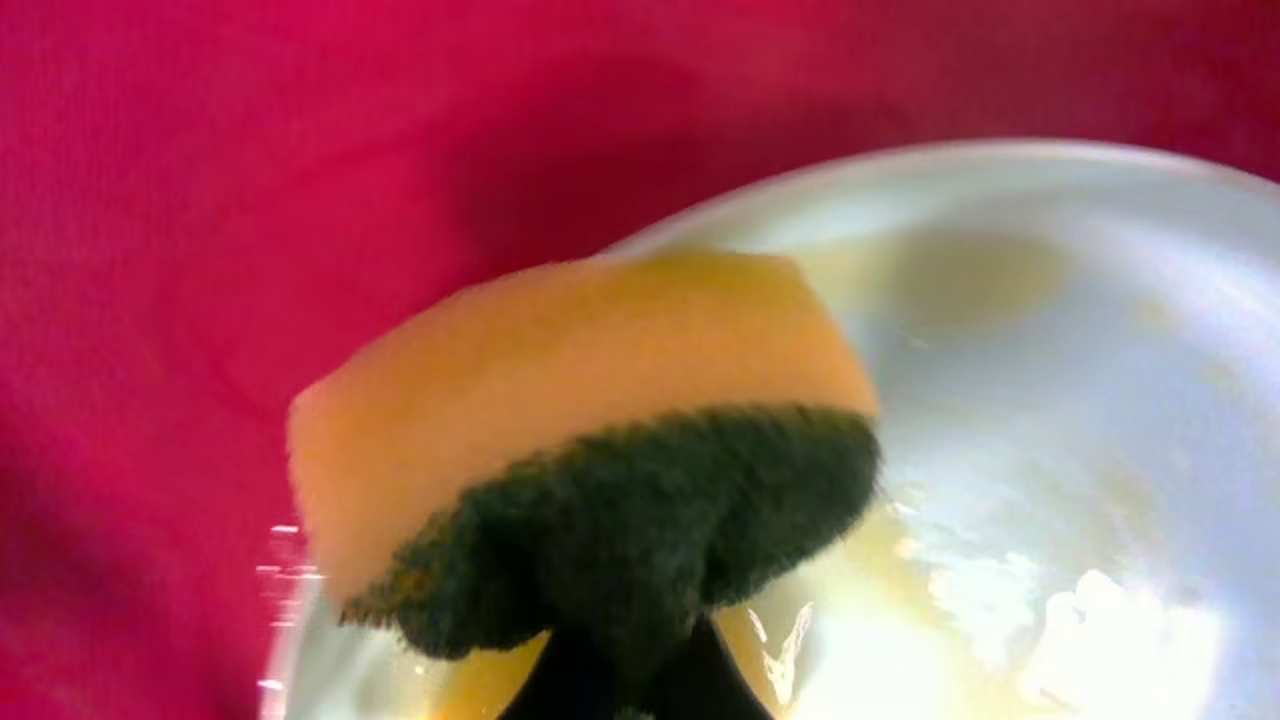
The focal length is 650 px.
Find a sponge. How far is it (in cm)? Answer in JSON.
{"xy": [589, 451], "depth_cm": 7.4}
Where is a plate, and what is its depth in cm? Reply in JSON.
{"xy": [1047, 273], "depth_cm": 9.1}
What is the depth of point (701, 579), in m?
0.080
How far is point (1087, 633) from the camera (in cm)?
11.1
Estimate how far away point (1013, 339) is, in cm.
9.4
